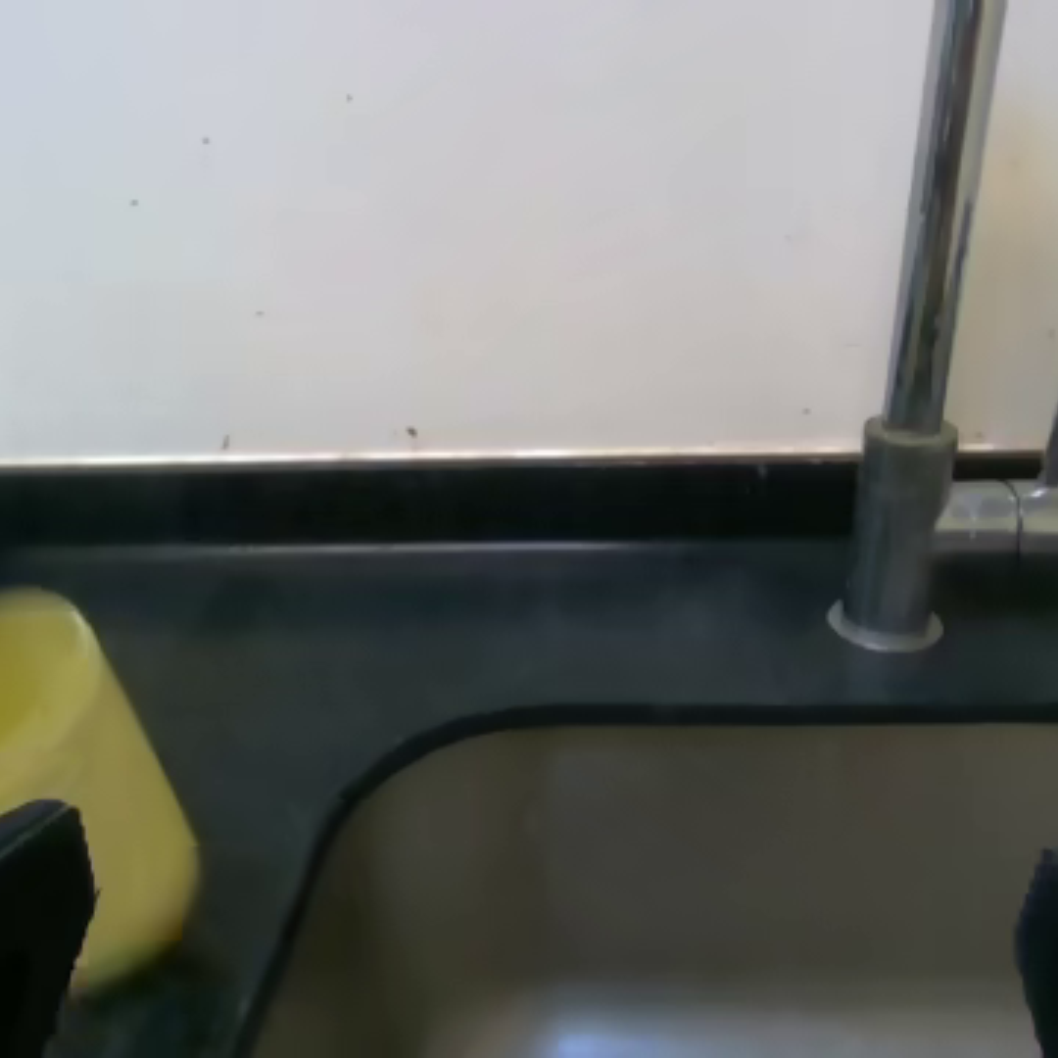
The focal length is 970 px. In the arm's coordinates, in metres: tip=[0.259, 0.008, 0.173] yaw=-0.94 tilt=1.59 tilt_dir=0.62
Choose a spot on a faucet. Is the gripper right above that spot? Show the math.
Faucet: at (930, 324)
Going straight down, the gripper lands: below the image
Offset right in the image ≈ 0.141 m
Offset up in the image ≈ 0.303 m
Image right, in the arm's axes = (cos(yaw), sin(yaw)) = (cos(-0.94), sin(-0.94)) = (0.590, -0.808)
Image up, in the arm's axes = (-sin(yaw), cos(yaw)) = (0.808, 0.590)
Move = offset right × image right + offset up × image up = 0.141 × (0.590, -0.808) + 0.303 × (0.808, 0.590) = (0.328, 0.065) m
Goal = tip + move = (0.259, 0.008) + (0.328, 0.065) = (0.587, 0.073) m
Length of the move = √(0.328² + 0.065²) = 0.334 m
Lined up (within 0.02 m)? 0.334 ≥ 0.02, so no
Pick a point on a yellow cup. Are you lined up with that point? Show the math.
Yellow cup: at (4, 771)
Going straight down, the gripper lands: below the image
Offset right in the image ≈ -0.128 m
Offset up in the image ≈ 0.092 m
Image right, in the arm's axes = (cos(yaw), sin(yaw)) = (cos(-0.94), sin(-0.94)) = (0.590, -0.808)
Image up, in the arm's axes = (-sin(yaw), cos(yaw)) = (0.808, 0.590)
Move = offset right × image right + offset up × image up = -0.128 × (0.590, -0.808) + 0.092 × (0.808, 0.590) = (-0.001, 0.158) m
Goal = tip + move = (0.259, 0.008) + (-0.001, 0.158) = (0.258, 0.166) m
Length of the move = √((-0.001)² + 0.158²) = 0.158 m
Lined up (within 0.02 m)? 0.158 ≥ 0.02, so no
